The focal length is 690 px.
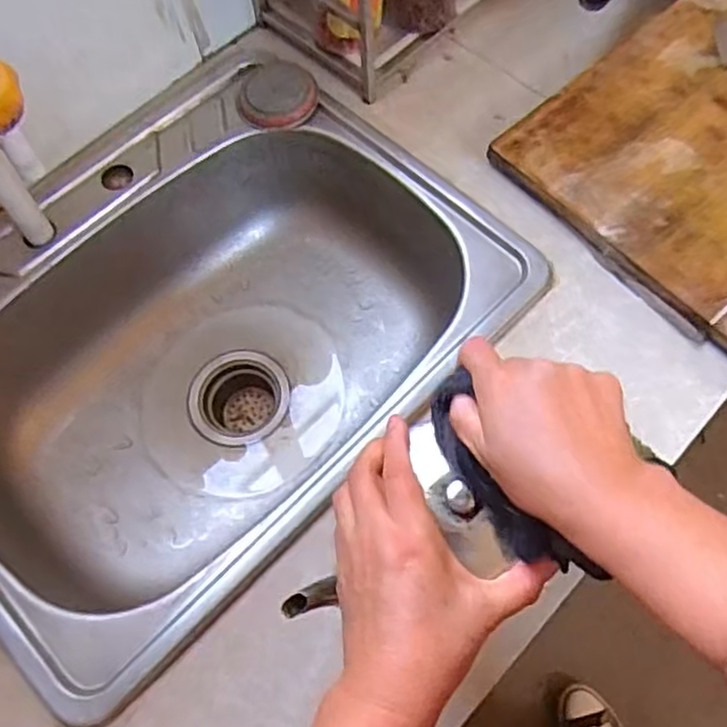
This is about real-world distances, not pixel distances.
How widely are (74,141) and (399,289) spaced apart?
0.359m

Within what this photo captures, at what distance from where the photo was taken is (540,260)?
2.047 feet

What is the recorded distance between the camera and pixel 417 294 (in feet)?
2.443

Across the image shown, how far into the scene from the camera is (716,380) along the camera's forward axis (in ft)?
1.884

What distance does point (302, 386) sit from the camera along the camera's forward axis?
754 mm

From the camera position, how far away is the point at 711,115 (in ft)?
2.143

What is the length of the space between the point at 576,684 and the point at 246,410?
2.486 feet

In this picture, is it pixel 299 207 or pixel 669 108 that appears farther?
pixel 299 207

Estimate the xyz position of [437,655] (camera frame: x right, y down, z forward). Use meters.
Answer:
(0.035, 0.139, 0.331)

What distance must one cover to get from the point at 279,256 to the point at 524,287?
0.995 feet

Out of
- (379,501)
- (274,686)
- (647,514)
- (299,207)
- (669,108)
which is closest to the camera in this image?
(647,514)

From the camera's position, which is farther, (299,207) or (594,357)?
(299,207)

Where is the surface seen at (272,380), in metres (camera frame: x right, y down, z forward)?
(-0.100, 0.019, 0.762)

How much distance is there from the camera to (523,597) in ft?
1.181

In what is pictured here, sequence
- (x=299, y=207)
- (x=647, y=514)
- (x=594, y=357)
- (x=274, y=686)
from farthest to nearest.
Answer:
(x=299, y=207) > (x=594, y=357) > (x=274, y=686) > (x=647, y=514)

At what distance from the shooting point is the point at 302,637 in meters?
0.528

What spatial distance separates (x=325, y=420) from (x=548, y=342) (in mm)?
255

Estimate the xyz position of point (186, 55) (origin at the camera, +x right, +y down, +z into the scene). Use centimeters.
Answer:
(-18.5, -32.3, 72.6)

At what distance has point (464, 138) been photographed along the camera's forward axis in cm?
69.4

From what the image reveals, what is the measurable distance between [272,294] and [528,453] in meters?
0.514

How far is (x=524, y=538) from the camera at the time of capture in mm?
366

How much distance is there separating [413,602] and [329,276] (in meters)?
0.504
